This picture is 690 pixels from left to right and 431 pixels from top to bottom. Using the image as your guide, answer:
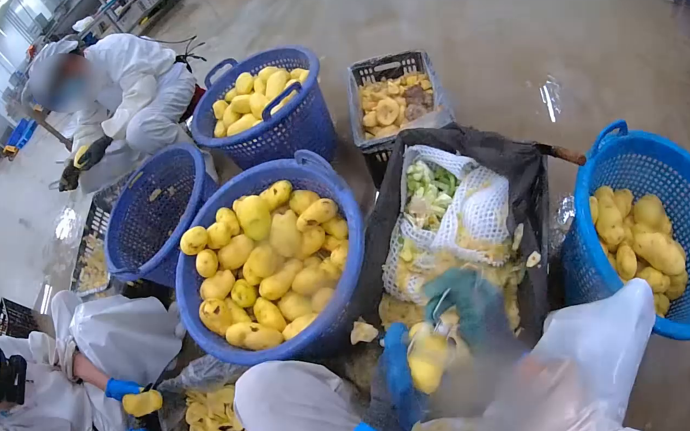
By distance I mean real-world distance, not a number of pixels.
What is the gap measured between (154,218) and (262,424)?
945 millimetres

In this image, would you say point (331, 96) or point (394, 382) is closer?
point (394, 382)

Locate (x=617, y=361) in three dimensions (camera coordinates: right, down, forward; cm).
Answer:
(36.0, 18.0, 30.1)

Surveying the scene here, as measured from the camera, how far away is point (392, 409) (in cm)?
31.6

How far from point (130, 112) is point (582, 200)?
1.301 m

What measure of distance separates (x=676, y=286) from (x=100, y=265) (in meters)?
1.866

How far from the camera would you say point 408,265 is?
71.6 cm

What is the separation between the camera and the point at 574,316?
376 millimetres

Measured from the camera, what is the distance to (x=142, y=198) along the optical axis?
1034 mm

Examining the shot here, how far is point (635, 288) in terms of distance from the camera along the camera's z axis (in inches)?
12.40

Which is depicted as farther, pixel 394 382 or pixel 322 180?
pixel 322 180

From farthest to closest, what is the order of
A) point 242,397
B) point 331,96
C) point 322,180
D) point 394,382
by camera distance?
point 331,96 > point 322,180 > point 242,397 > point 394,382

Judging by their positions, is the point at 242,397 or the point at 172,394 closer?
the point at 242,397

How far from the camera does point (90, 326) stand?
653 mm

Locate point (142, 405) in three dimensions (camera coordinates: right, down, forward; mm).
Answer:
(-499, 423, 595)

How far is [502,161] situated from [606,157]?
246mm

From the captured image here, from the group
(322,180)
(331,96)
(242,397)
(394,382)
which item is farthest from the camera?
(331,96)

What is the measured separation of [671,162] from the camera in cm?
49.1

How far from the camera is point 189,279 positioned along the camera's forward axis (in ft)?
2.336

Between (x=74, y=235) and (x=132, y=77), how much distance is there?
1354mm

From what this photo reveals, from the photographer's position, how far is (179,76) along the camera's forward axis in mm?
1166

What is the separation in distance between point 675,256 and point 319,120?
105.9 centimetres

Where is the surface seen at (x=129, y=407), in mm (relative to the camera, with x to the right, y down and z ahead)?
(-530, 426, 578)
